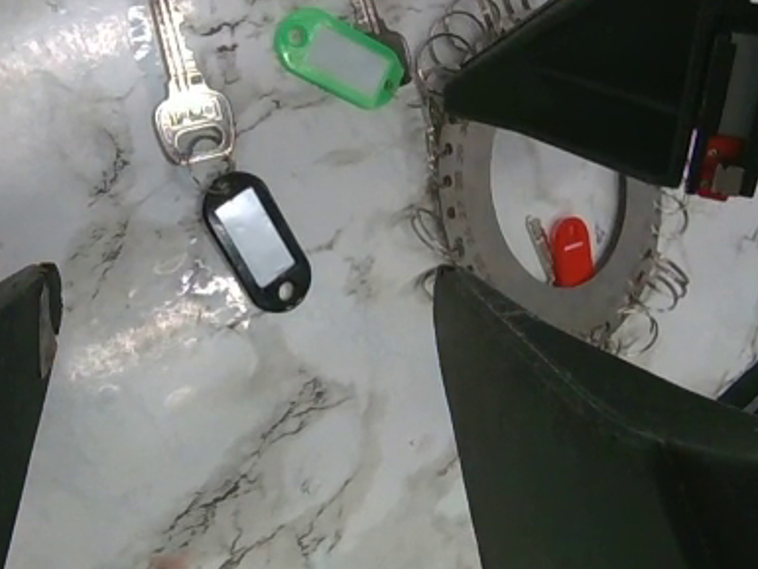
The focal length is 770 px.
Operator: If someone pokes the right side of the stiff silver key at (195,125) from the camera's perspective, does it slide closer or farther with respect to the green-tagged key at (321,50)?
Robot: farther
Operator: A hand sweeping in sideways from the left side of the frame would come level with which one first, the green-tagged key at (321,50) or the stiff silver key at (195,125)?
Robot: the stiff silver key
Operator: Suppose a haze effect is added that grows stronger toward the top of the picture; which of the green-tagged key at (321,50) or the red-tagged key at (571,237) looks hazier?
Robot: the green-tagged key
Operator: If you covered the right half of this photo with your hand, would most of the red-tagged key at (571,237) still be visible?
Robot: no
